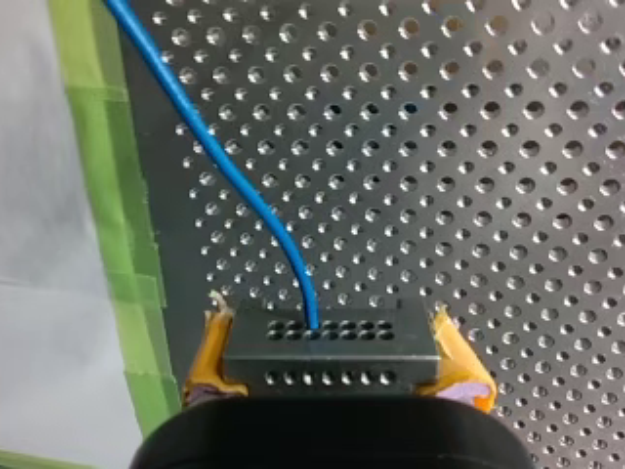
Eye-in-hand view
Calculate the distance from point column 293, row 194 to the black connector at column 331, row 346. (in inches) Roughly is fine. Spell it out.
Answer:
nine inches
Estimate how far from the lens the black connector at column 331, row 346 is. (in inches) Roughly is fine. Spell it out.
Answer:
five inches
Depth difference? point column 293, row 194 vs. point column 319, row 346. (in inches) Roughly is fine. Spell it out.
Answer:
nine inches
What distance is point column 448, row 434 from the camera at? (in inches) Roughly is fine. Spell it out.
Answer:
three inches
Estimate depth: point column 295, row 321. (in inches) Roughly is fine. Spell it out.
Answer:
five inches
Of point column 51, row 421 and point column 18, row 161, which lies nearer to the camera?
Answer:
point column 18, row 161
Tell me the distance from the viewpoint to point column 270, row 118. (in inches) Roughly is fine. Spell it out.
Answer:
thirteen inches
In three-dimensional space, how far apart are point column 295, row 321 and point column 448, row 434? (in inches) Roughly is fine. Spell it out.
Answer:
two inches
